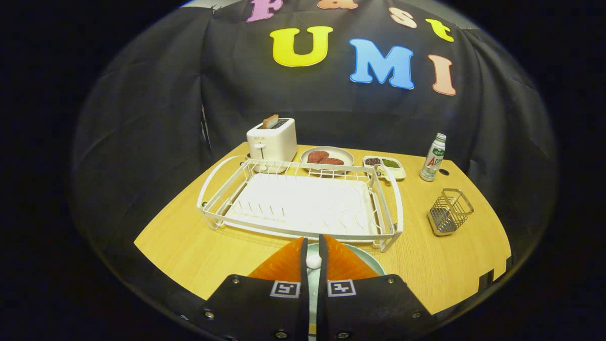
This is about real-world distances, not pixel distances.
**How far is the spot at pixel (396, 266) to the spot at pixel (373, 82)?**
33.9in

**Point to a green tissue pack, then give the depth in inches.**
This photo doesn't show any green tissue pack.

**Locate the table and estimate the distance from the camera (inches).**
(190, 247), 10.9in

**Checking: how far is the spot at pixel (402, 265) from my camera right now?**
8.9in

